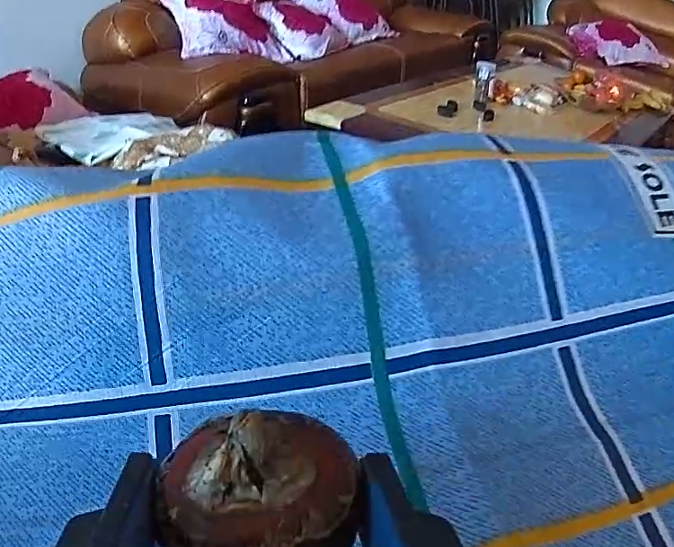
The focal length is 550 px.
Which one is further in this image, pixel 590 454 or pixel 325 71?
pixel 325 71

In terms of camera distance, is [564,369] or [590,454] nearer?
[590,454]

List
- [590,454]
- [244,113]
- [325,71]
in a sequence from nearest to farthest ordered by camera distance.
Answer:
1. [590,454]
2. [244,113]
3. [325,71]

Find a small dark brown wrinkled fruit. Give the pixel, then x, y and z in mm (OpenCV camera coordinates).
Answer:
(260, 512), at (-13, 43, 92)

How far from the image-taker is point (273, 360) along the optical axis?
19.2 cm

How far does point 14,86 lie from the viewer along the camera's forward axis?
1556 millimetres

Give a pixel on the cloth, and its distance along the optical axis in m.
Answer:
(249, 292), 0.196 m

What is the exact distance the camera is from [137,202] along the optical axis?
0.198m

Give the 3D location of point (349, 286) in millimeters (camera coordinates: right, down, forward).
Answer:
(4, 5, 201)

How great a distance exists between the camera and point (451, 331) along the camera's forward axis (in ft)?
0.667

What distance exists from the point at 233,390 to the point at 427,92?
5.277 ft

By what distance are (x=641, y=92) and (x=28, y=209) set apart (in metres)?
2.149

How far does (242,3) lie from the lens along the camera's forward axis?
7.164 feet

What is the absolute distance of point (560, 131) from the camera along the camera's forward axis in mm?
1415

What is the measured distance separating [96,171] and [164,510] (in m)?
0.168

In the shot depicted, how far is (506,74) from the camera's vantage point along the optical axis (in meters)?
1.879

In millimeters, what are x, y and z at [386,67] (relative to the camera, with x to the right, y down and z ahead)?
(250, -949, 2427)

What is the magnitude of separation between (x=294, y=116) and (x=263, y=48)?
13.72 inches

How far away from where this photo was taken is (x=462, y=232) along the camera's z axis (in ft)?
0.713
